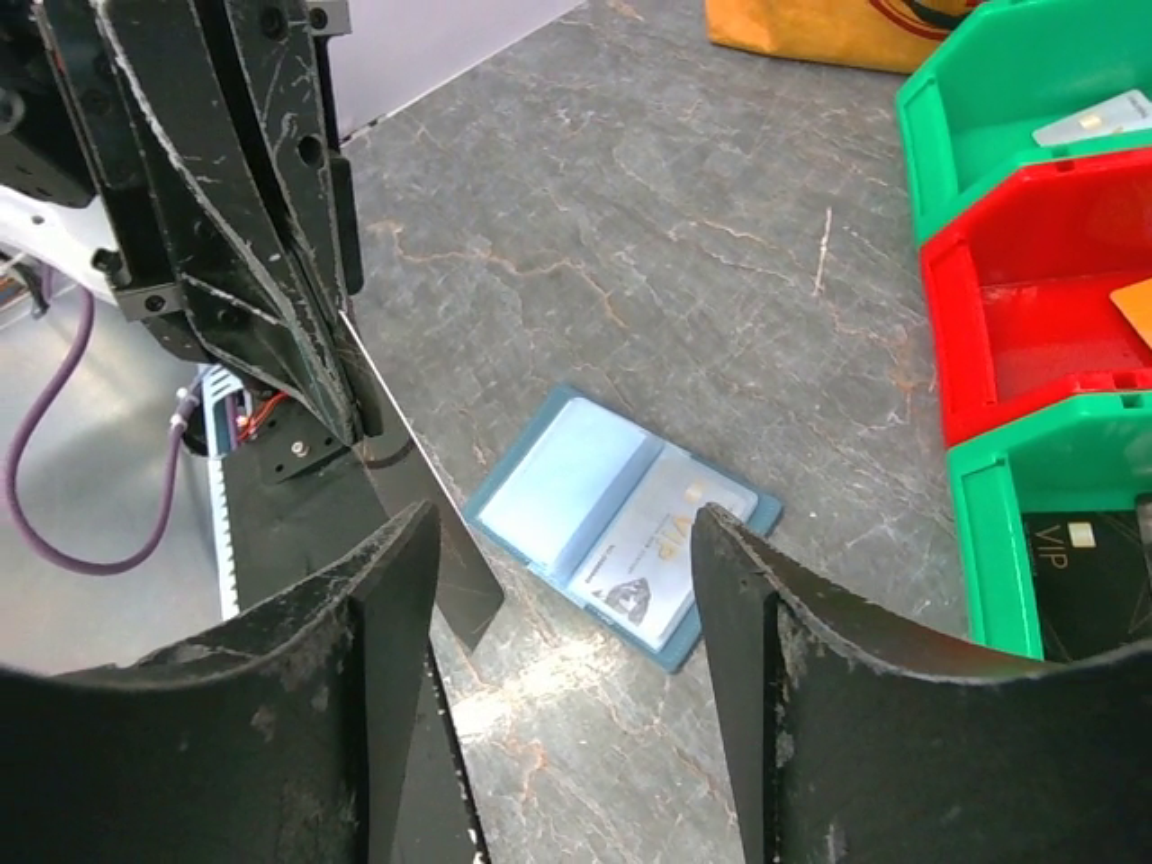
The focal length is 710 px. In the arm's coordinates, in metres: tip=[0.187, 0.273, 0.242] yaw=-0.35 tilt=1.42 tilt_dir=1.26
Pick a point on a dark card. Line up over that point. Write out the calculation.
Dark card: pixel (1089, 567)
Where the gripper would land: (706, 696)
Gap right in the picture ~ 0.174 m
Gap up in the picture ~ 0.039 m
Picture right, in the arm's axes = (cos(yaw), sin(yaw)) = (cos(-0.35), sin(-0.35)) = (0.939, -0.343)
Picture up, in the arm's axes = (-sin(yaw), cos(yaw)) = (0.343, 0.939)
Move = gap right * picture right + gap up * picture up = 0.174 * (0.939, -0.343) + 0.039 * (0.343, 0.939) = (0.177, -0.023) m
Goal = tip + move = (0.187, 0.273) + (0.177, -0.023) = (0.364, 0.250) m
Length of the move = sqrt(0.177**2 + (-0.023)**2) = 0.178 m
Lined up before the move (within 0.02 m)? 0.178 >= 0.02, so no
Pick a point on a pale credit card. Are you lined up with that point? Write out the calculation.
Pale credit card: pixel (634, 576)
Where the gripper would land: (706, 696)
Gap right in the picture ~ -0.030 m
Gap up in the picture ~ 0.061 m
Picture right, in the arm's axes = (cos(yaw), sin(yaw)) = (cos(-0.35), sin(-0.35)) = (0.939, -0.343)
Picture up, in the arm's axes = (-sin(yaw), cos(yaw)) = (0.343, 0.939)
Move = gap right * picture right + gap up * picture up = -0.030 * (0.939, -0.343) + 0.061 * (0.343, 0.939) = (-0.007, 0.068) m
Goal = tip + move = (0.187, 0.273) + (-0.007, 0.068) = (0.180, 0.341) m
Length of the move = sqrt((-0.007)**2 + 0.068**2) = 0.068 m
Lined up (within 0.02 m)? 0.068 >= 0.02, so no
